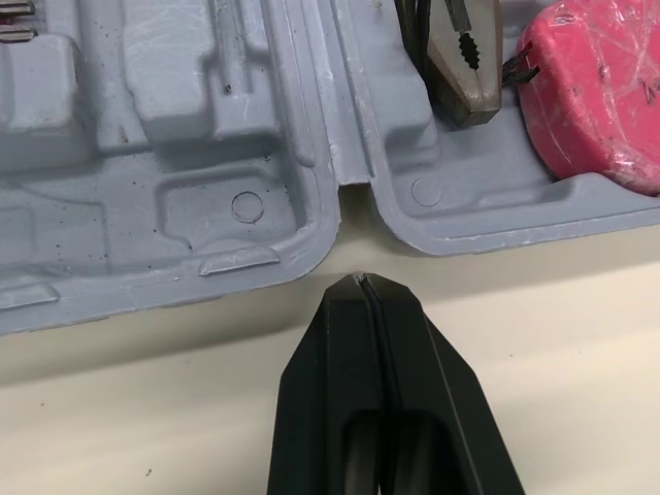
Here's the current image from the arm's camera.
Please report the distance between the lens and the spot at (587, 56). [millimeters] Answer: 103 mm
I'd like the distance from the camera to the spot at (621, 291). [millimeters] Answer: 117 mm
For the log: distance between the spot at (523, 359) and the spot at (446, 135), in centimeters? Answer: 6.3 cm
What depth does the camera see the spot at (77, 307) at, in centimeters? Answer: 7.3 cm
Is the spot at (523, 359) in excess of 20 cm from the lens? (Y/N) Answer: N
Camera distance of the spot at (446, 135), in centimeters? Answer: 10.9 cm
